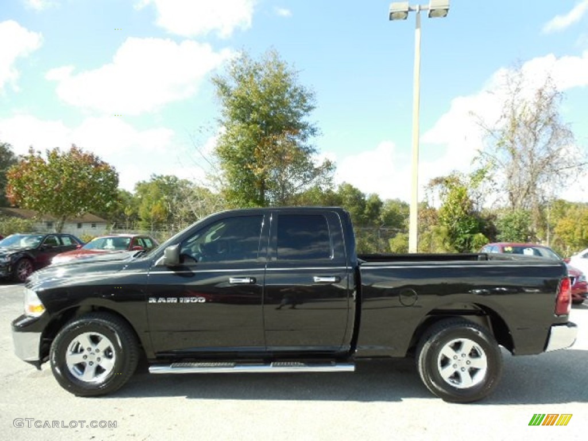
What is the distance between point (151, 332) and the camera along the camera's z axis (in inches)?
157

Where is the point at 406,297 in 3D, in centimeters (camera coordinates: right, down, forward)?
(112, 77, 398)

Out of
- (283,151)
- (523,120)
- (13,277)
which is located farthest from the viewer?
(523,120)

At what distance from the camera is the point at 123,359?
3957mm

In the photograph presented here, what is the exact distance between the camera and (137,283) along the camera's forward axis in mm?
4000

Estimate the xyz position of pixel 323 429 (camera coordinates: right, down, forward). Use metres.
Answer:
(0.25, 1.78, 3.40)

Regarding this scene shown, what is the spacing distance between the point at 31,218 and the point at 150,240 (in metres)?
21.6

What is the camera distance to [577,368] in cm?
495

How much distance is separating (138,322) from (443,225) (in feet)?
49.3

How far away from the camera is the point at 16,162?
55094mm

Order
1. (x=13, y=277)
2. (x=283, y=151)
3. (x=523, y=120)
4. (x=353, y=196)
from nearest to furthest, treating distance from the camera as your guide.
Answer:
1. (x=13, y=277)
2. (x=283, y=151)
3. (x=523, y=120)
4. (x=353, y=196)

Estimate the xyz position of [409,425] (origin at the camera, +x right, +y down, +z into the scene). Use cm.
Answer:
(101, 179, 349)

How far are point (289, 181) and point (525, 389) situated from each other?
14.2 metres

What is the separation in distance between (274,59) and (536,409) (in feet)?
56.2

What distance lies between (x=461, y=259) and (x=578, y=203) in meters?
31.2

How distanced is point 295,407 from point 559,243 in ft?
92.7

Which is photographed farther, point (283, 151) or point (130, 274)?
point (283, 151)

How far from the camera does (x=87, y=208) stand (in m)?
26.5

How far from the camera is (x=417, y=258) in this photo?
5430 mm

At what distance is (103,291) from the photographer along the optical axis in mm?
3982

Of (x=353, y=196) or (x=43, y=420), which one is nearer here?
(x=43, y=420)

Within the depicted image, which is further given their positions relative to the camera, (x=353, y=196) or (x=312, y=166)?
(x=353, y=196)

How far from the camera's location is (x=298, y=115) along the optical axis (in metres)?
18.4
